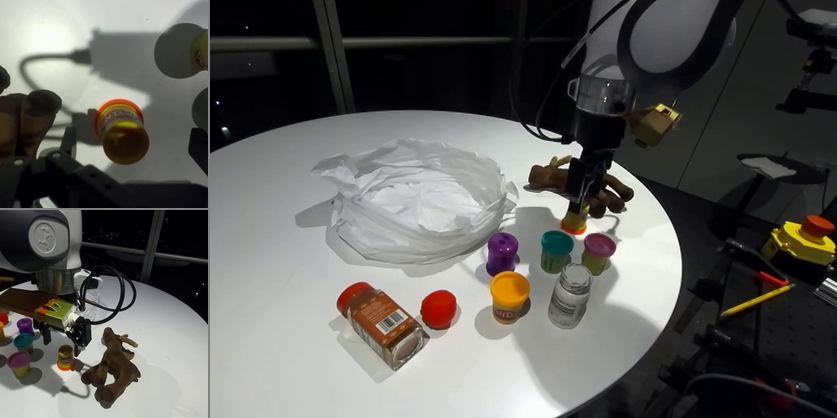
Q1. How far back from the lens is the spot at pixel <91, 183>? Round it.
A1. 3 inches or so.

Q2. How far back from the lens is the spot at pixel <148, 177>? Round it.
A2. 10 inches or so.

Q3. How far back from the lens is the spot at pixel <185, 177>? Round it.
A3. 10 inches or so.

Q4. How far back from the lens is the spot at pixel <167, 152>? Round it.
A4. 9 inches or so.

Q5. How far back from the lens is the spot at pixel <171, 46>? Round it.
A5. 8 inches or so.

